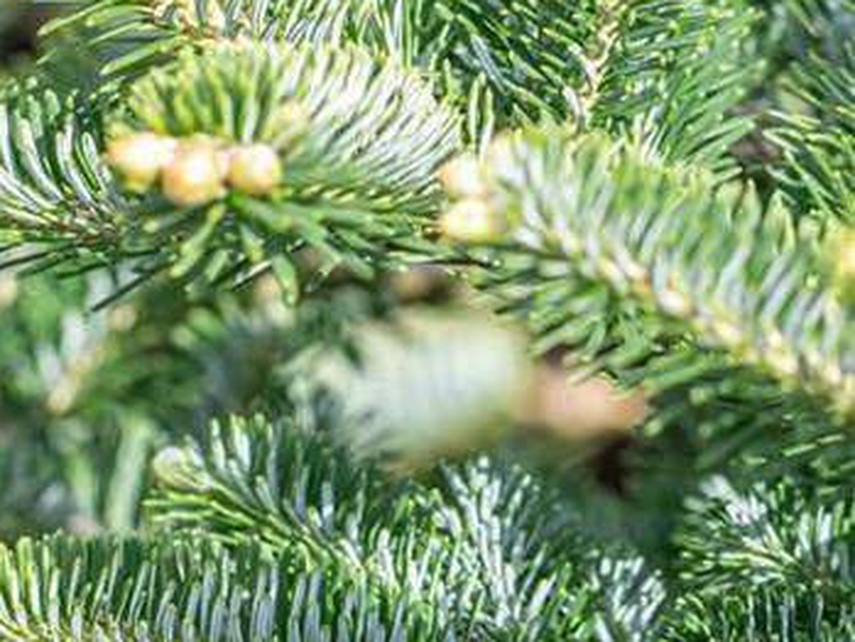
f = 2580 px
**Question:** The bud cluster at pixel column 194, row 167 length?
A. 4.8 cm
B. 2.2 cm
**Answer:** B

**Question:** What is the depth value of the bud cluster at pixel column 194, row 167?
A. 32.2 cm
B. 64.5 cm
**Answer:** A

